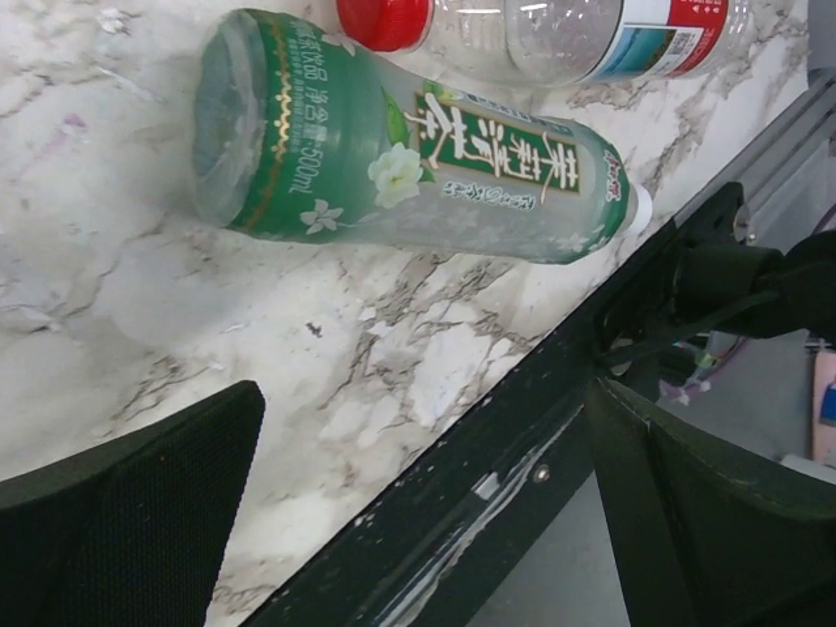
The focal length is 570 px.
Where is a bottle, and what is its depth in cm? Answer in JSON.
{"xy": [349, 153], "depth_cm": 15.4}
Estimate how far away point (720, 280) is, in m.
0.376
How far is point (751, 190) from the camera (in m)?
0.477
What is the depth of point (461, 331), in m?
0.289
